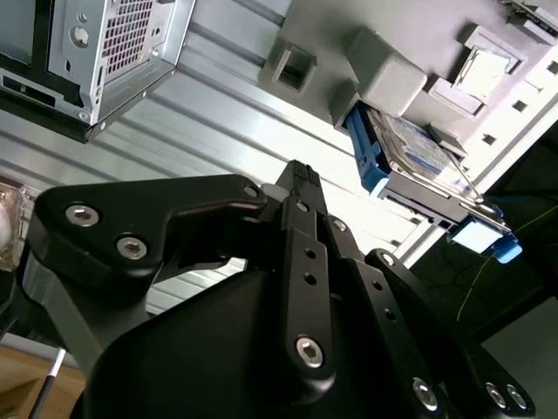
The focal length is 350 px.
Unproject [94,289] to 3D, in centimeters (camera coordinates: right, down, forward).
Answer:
(-3.7, 1.7, 7.0)

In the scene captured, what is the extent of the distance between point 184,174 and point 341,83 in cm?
20.0

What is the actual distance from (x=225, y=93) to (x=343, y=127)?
0.124 m

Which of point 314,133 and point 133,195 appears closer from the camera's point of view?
point 133,195

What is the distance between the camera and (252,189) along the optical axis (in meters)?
0.122

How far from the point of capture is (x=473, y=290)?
62.15 inches

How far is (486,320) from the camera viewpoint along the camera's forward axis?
1691 mm

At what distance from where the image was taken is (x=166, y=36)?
304mm

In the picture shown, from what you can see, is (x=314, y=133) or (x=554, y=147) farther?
(x=554, y=147)

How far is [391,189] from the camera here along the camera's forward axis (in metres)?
0.218

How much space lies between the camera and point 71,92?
0.588 feet

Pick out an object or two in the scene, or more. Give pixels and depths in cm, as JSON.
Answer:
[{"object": "grey holder", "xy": [384, 73], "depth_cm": 18.9}, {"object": "disk", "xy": [420, 151], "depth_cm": 26.8}]

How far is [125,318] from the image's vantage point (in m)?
0.070

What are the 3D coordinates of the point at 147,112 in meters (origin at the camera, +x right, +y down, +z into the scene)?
(-0.137, -0.101, 0.361)

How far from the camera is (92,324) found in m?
0.065

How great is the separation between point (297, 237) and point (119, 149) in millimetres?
349

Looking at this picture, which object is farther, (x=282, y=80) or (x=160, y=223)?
(x=282, y=80)

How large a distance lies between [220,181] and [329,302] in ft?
0.177
